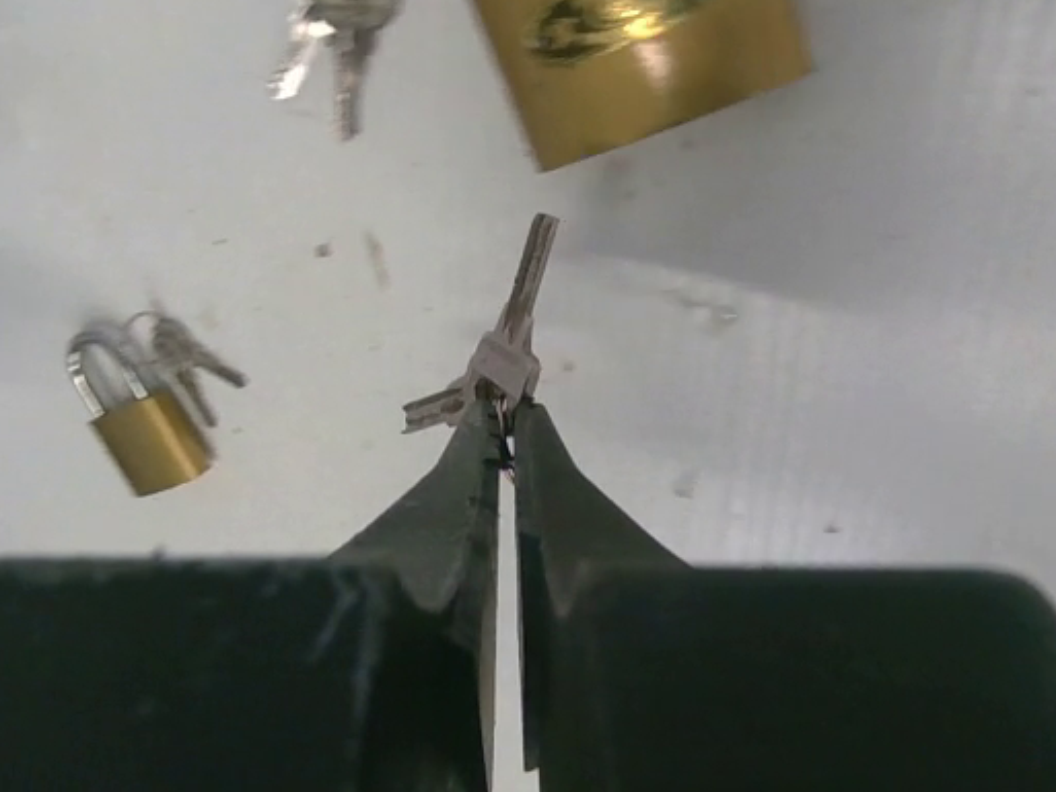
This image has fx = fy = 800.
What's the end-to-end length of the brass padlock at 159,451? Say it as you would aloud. sixty millimetres
